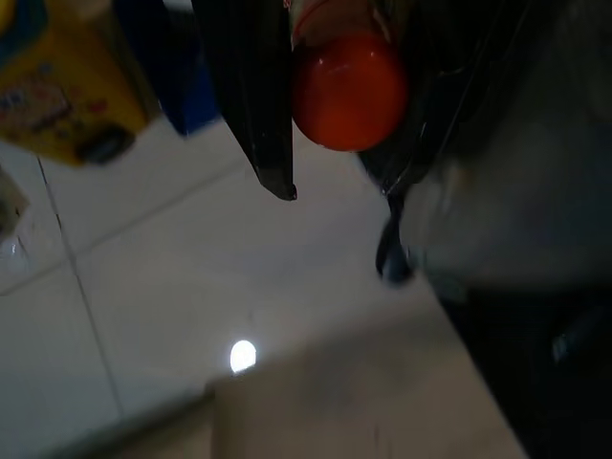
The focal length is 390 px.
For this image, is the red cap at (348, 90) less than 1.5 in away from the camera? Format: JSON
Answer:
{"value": false}
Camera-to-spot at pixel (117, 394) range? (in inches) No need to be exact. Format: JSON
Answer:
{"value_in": 28}
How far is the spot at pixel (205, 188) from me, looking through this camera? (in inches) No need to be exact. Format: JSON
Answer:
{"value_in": 28}
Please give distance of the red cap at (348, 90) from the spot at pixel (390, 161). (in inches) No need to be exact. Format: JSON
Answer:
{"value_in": 1}
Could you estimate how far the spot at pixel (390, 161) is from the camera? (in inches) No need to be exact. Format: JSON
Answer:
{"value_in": 4}
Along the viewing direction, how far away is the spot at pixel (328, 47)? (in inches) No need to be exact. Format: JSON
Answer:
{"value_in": 3}
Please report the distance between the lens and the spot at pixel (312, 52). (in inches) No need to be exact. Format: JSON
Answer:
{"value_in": 3}
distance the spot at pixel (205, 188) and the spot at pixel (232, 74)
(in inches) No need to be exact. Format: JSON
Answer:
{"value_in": 26}
